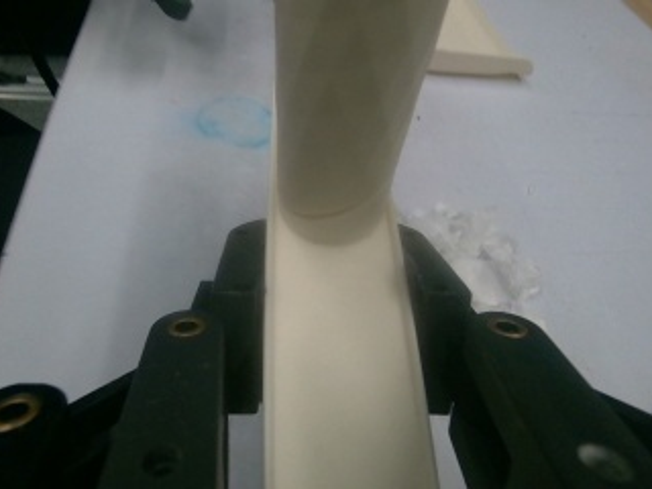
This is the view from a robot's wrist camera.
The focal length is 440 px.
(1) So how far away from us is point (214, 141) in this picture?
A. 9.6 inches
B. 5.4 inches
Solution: A
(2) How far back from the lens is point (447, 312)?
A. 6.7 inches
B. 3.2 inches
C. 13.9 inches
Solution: B
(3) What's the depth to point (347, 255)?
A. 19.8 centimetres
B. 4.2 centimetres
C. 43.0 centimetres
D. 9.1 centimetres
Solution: D
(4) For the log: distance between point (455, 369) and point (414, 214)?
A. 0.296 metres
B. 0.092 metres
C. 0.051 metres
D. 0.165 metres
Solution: D
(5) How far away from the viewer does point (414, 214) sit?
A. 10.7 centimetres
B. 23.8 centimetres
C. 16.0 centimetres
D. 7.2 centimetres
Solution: B
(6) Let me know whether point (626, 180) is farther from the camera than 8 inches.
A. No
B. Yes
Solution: B
